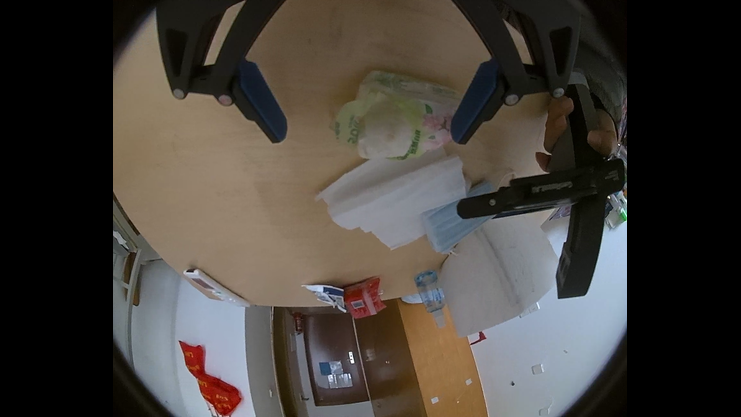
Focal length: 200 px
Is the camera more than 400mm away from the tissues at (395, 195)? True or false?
False
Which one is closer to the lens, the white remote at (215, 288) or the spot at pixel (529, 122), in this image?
The spot at pixel (529, 122)
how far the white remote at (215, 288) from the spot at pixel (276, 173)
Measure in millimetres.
Approximately 308mm
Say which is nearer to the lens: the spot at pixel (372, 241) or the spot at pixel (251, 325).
The spot at pixel (372, 241)
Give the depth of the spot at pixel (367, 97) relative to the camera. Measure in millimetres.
Approximately 99mm
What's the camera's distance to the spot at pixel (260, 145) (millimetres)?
Approximately 127mm
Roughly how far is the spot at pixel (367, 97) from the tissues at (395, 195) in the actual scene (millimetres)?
Approximately 82mm
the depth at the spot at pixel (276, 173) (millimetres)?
Approximately 147mm
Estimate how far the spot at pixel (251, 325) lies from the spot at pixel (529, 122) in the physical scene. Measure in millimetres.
Approximately 1840mm
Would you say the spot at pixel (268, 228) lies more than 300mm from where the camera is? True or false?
False
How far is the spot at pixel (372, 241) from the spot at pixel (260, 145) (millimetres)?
Approximately 174mm
